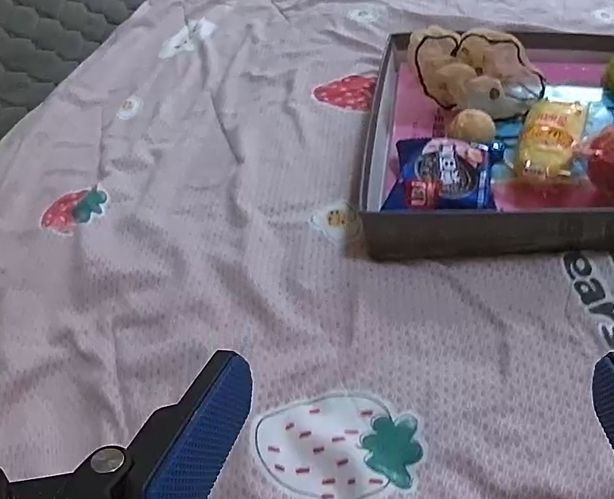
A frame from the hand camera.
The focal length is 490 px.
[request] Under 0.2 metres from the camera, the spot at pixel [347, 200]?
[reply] no
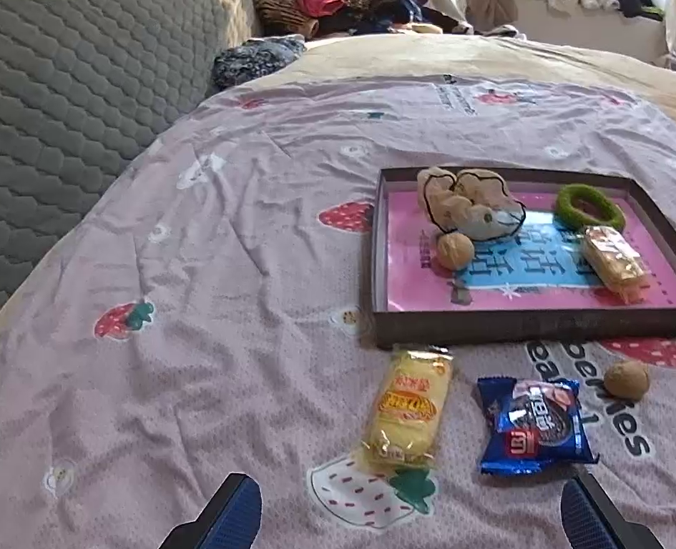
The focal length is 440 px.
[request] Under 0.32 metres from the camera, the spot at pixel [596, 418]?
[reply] yes
